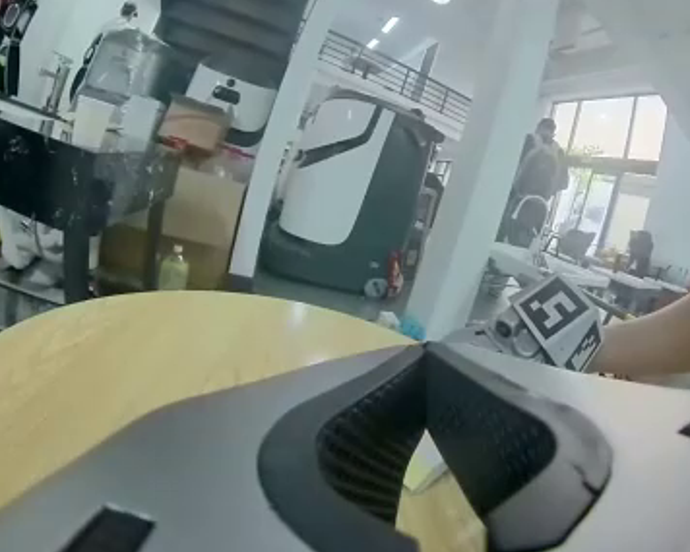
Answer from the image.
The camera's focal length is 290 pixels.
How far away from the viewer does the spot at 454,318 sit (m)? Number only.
1.284
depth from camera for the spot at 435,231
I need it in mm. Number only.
1271
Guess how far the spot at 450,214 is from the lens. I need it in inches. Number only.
46.4
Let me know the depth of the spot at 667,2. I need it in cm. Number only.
55.4
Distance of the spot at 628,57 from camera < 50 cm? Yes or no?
no
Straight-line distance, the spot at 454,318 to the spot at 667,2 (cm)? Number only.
237.9
